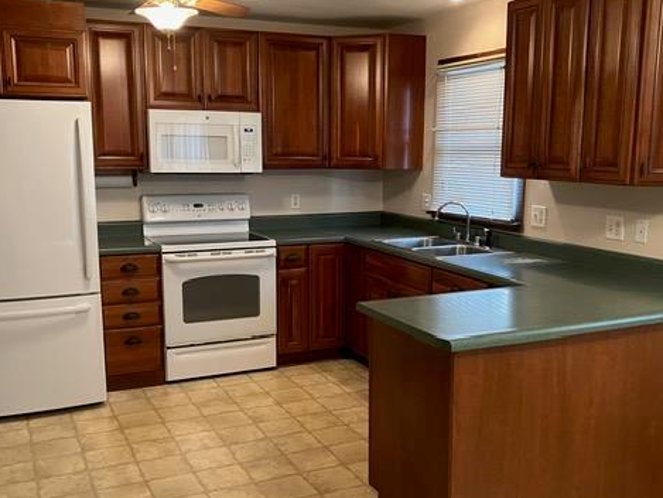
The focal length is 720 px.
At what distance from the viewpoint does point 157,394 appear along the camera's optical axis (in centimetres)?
430

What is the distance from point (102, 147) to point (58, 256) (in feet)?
2.72

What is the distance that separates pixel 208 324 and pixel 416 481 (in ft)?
7.43

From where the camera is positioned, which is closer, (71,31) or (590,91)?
(590,91)

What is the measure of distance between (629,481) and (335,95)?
3092 mm

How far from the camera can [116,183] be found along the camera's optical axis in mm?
4705

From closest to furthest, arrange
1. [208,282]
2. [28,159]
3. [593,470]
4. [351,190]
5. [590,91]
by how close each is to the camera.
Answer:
1. [593,470]
2. [590,91]
3. [28,159]
4. [208,282]
5. [351,190]

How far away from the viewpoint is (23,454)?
11.4 ft

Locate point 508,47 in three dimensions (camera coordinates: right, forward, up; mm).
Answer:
(863, 3569, 982)

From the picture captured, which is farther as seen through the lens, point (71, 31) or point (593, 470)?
point (71, 31)

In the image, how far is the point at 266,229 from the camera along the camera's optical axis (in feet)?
16.9

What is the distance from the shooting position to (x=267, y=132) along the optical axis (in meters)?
4.78

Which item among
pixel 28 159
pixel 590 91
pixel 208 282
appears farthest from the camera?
pixel 208 282

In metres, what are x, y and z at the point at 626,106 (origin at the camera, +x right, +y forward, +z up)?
(1.18, 2.90, 0.56)

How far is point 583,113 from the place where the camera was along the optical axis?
3120mm

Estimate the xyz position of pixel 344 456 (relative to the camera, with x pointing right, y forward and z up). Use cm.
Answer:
(6, 340, -99)

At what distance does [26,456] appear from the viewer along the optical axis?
11.3ft

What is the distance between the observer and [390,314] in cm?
253

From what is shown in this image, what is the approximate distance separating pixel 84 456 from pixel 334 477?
1.23m

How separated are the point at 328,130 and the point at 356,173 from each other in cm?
62

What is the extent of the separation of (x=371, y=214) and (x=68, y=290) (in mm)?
2408

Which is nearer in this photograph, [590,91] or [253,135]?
[590,91]

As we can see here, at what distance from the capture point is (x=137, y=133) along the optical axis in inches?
175
